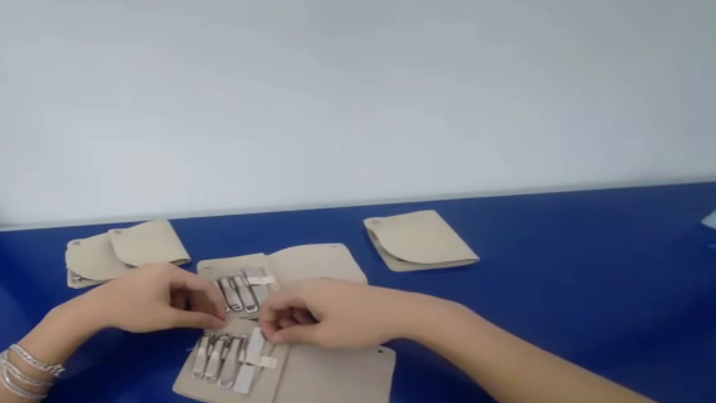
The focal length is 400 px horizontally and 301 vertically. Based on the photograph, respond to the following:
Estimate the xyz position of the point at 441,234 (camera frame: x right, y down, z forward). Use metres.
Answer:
(0.079, 0.047, 0.461)

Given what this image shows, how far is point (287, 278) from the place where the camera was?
0.381 metres

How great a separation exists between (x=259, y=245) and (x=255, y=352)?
0.167 meters

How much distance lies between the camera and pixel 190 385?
10.00 inches

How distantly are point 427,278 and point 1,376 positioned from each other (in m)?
0.384

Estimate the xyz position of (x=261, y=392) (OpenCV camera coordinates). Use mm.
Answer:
(-60, 184, 260)

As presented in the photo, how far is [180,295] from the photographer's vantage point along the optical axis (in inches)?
12.99

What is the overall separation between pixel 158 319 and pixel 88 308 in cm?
5.4

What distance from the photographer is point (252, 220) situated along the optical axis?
0.475 meters

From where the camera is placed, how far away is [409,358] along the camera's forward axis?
319 millimetres

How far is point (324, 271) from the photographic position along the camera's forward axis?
0.403 m

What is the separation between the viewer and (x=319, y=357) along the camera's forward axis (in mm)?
300

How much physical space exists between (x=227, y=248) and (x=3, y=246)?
0.390 m

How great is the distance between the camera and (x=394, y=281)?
0.414 meters

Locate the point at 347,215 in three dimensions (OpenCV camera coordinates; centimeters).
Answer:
(-1.1, 2.0, 49.1)

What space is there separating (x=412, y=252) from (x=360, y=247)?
0.049m

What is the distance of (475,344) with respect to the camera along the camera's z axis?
27.2 centimetres
